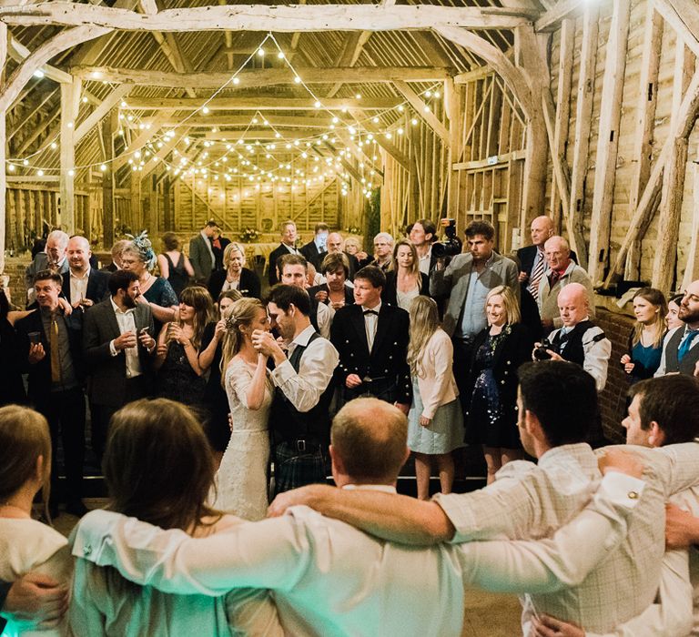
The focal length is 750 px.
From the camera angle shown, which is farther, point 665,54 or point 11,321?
point 665,54

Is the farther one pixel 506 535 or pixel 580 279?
pixel 580 279

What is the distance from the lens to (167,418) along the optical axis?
1.66m

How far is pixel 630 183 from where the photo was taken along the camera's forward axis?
695 centimetres

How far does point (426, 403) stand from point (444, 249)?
1969mm

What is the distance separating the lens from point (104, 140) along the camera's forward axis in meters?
15.5

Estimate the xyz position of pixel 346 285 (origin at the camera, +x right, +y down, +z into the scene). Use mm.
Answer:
(-24, -252, 5684)

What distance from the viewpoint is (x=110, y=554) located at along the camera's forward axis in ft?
4.97

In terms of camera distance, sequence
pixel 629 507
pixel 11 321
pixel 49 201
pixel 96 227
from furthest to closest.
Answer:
pixel 96 227
pixel 49 201
pixel 11 321
pixel 629 507

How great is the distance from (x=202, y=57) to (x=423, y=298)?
49.5 feet

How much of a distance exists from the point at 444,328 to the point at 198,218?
2463 cm

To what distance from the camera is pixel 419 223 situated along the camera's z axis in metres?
6.25

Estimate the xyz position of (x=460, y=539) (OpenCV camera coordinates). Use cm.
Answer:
(23, 46, 157)

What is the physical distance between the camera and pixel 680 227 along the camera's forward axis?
6.06 metres

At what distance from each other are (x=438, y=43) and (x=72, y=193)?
258 inches

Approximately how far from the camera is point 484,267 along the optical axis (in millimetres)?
5125

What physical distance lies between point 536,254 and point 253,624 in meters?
4.89

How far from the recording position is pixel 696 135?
577 centimetres

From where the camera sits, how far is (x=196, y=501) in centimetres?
166

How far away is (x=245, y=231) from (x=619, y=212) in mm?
21517

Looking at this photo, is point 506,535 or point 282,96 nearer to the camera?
point 506,535

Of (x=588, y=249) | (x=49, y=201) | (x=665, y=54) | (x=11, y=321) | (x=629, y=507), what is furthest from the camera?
(x=49, y=201)

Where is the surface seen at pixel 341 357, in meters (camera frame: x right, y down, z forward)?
(-0.05, 0.23, 4.52)
